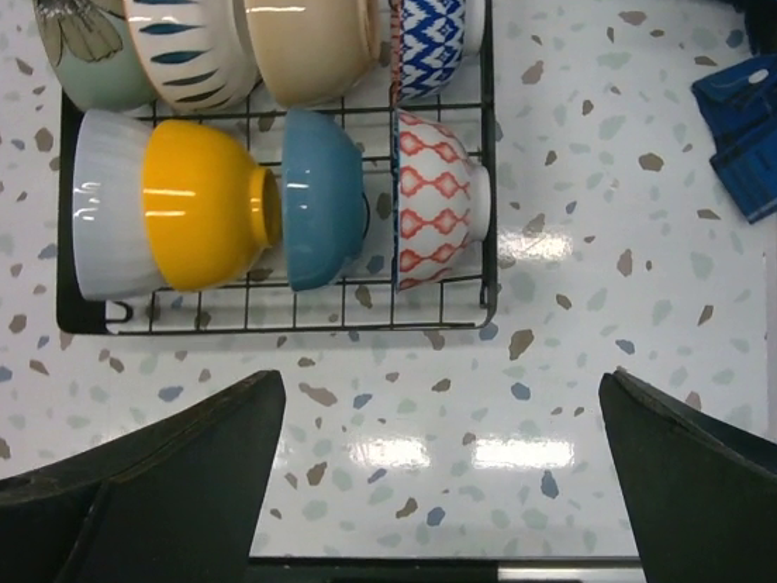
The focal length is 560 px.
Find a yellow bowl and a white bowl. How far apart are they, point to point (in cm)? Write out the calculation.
Yellow bowl: at (210, 200), depth ≈ 32.2 cm
White bowl: at (116, 266), depth ≈ 31.6 cm
Offset in the image plane ≈ 6.5 cm
Depth offset = 32.2 - 31.6 = 0.6 cm
Distance = √(offset in the image plane² + depth offset²) = √(6.5² + 0.6²) = 6.5 cm
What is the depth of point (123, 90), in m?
0.349
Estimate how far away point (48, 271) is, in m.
0.428
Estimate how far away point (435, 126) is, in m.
0.326
